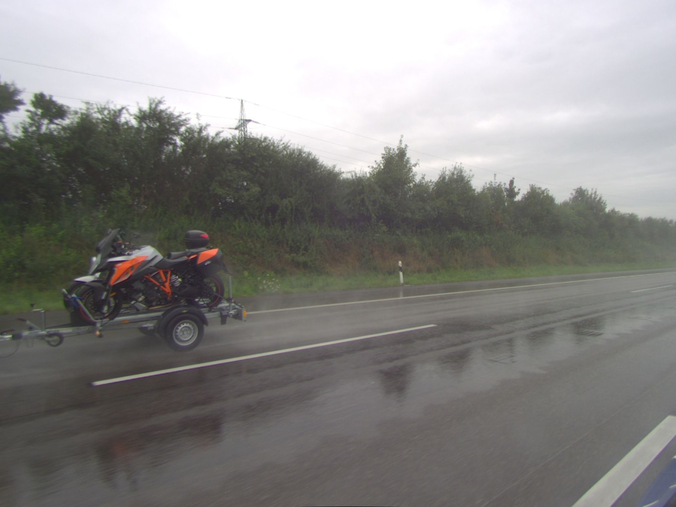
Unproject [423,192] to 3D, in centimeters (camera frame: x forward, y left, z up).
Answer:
(3143, -650, 448)

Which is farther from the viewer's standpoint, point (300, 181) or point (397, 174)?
point (397, 174)

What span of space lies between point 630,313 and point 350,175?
68.0ft

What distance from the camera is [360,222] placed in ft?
89.8

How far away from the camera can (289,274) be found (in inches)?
733

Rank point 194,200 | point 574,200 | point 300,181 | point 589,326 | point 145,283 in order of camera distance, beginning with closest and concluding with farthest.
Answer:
point 145,283 → point 589,326 → point 194,200 → point 300,181 → point 574,200

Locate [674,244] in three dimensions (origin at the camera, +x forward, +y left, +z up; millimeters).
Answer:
(61100, -50175, 1312)

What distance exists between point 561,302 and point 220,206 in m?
16.0

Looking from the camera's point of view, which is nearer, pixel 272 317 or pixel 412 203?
pixel 272 317

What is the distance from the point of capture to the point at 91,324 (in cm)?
599

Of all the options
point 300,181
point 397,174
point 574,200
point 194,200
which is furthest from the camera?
point 574,200

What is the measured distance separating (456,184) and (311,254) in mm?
16565

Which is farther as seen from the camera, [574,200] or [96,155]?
[574,200]

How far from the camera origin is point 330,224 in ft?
84.2

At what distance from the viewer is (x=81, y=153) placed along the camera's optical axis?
16.7 metres

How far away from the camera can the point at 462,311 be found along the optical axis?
985 centimetres

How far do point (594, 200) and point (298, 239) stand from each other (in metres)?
45.4

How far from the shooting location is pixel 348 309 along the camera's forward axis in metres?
8.85

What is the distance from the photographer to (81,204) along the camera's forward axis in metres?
18.0

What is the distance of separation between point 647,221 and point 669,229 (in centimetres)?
799

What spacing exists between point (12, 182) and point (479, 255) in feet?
82.9

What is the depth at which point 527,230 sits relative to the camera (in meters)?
39.8

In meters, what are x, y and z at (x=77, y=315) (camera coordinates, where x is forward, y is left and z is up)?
(6.19, 3.76, -0.86)
